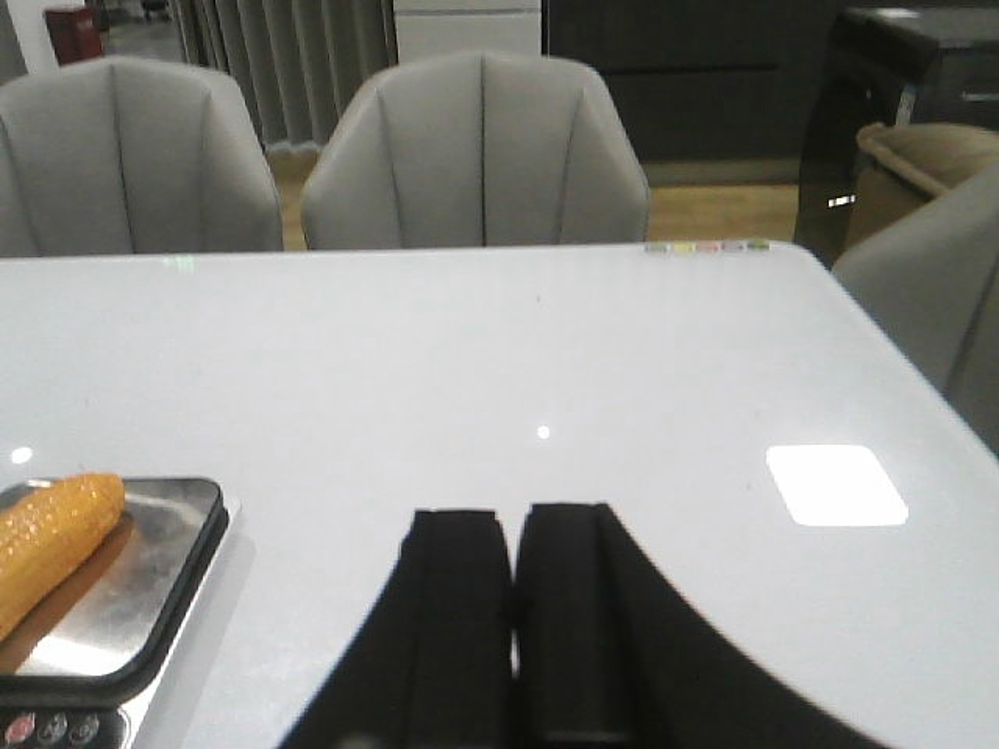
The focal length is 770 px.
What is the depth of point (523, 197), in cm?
110.7
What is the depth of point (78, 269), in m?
0.853
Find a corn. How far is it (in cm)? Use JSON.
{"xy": [56, 526], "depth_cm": 38.7}
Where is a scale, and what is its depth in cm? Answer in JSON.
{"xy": [85, 663], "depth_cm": 35.4}
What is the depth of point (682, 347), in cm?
65.7
